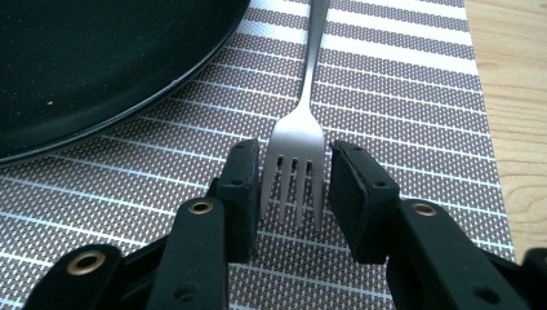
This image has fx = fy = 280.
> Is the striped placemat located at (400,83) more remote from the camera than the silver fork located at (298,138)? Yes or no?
Yes.
